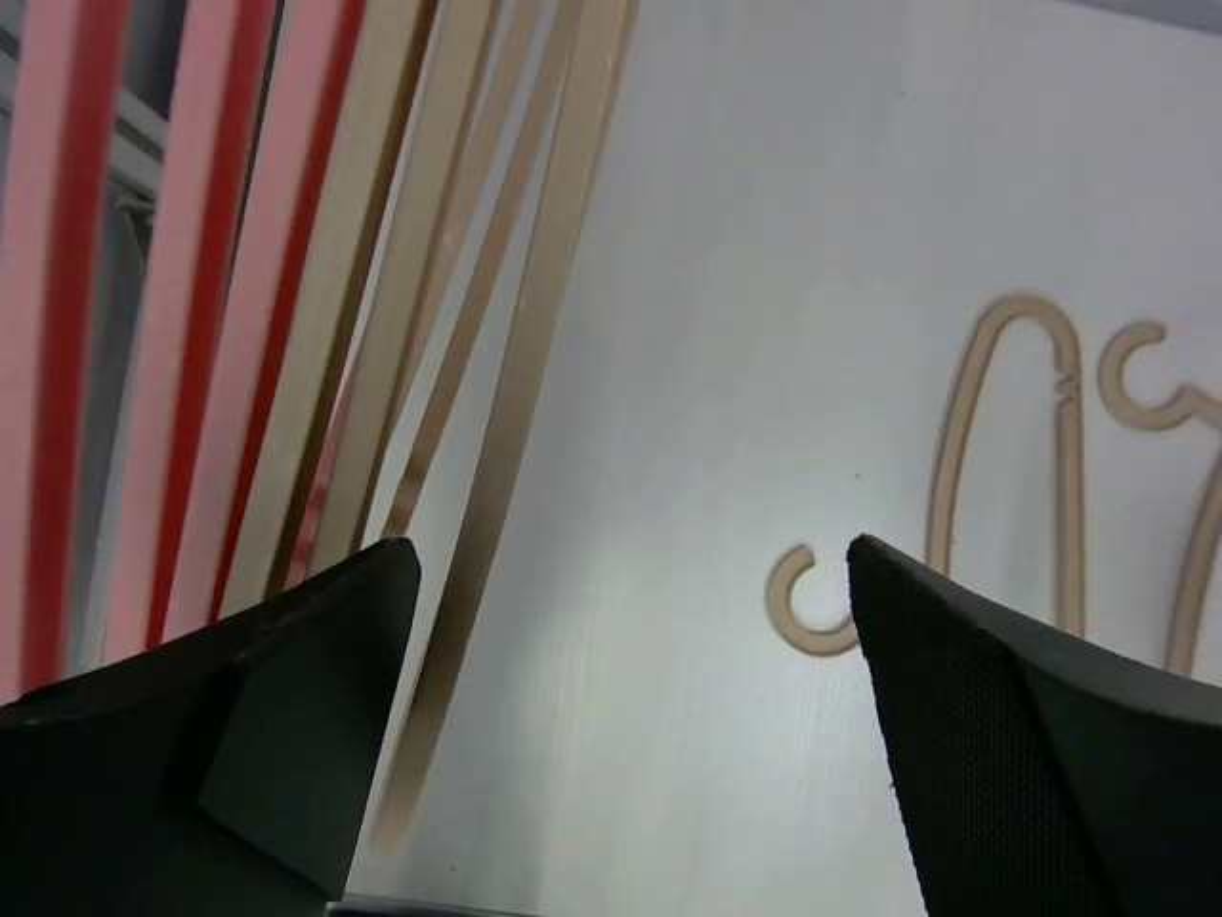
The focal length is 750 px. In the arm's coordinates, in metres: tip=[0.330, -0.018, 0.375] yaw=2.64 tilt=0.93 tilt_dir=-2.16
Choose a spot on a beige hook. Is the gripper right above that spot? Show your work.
Beige hook: at (812, 640)
Spot straight below the gripper: (578, 516)
Gap right in the image ≈ 0.161 m
Gap up in the image ≈ -0.088 m
Image right, in the arm's axes = (cos(yaw), sin(yaw)) = (cos(2.64), sin(2.64)) = (-0.877, 0.481)
Image up, in the arm's axes = (-sin(yaw), cos(yaw)) = (-0.481, -0.877)
Move = gap right × image right + gap up × image up = 0.161 × (-0.877, 0.481) + (-0.088) × (-0.481, -0.877) = (-0.099, 0.155) m
Target = tip + move = (0.330, -0.018) + (-0.099, 0.155) = (0.231, 0.137) m
Distance to move = √((-0.099)² + 0.155²) = 0.184 m
Lined up (within 0.02 m)? 0.184 ≥ 0.02, so no
